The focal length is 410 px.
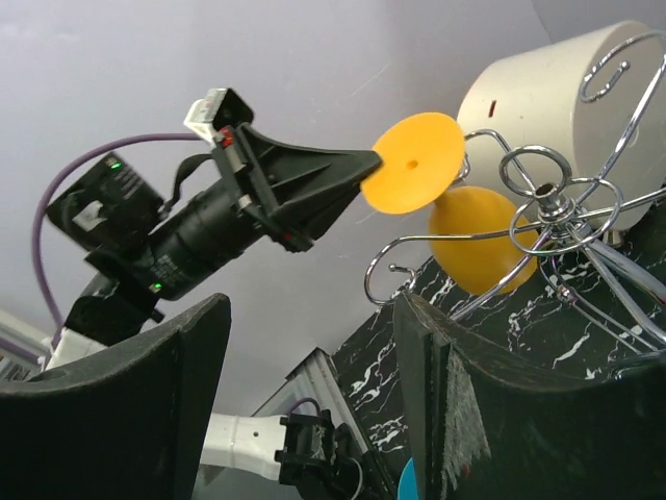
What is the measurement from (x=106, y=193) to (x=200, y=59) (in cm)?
42.3

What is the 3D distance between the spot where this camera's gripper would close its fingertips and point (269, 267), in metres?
0.619

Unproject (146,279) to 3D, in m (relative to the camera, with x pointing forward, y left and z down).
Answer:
(0.317, 0.146, 0.020)

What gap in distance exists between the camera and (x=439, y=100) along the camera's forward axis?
0.740 metres

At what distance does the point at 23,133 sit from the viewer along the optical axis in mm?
590

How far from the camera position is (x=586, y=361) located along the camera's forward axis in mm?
477

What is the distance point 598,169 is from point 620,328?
18.7 cm

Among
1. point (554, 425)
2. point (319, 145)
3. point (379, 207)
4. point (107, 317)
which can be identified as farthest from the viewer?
point (319, 145)

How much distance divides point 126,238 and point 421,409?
0.868 feet

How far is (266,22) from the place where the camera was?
625 millimetres

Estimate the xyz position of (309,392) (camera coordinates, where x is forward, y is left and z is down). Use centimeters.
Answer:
(78.8, 4.7, 26.6)

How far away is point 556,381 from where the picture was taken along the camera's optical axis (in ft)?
0.212

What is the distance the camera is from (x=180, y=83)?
0.622m

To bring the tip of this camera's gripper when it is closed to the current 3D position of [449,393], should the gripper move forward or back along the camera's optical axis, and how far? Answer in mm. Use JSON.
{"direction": "back", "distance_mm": 63}

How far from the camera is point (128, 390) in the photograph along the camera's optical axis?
71 mm

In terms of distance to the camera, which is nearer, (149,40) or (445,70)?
(149,40)

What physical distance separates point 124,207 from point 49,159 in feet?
1.438

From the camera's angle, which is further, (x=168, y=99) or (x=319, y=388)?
(x=319, y=388)

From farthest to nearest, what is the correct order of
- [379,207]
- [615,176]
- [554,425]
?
[615,176]
[379,207]
[554,425]

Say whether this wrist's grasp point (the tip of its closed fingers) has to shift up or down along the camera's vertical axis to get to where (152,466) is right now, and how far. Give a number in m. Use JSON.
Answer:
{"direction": "down", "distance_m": 0.026}

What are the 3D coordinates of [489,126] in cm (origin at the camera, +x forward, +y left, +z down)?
(51.3, -19.6, -16.0)

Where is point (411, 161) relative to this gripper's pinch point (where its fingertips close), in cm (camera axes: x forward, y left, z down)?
(11.4, -5.8, -7.6)

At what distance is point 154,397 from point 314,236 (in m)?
0.235

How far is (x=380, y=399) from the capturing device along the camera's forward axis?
2.151ft

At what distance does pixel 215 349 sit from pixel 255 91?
607 millimetres

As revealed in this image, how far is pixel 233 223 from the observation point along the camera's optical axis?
0.988ft
